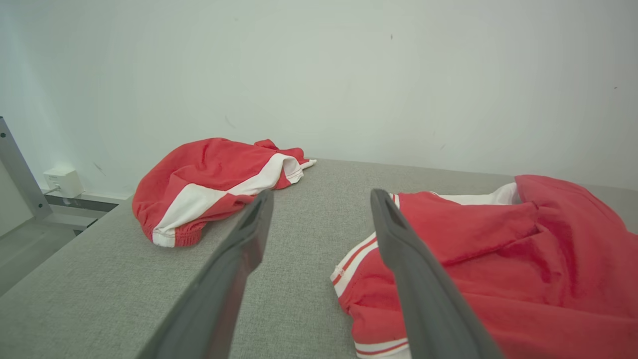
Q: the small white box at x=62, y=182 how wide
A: 7.6 centimeters.
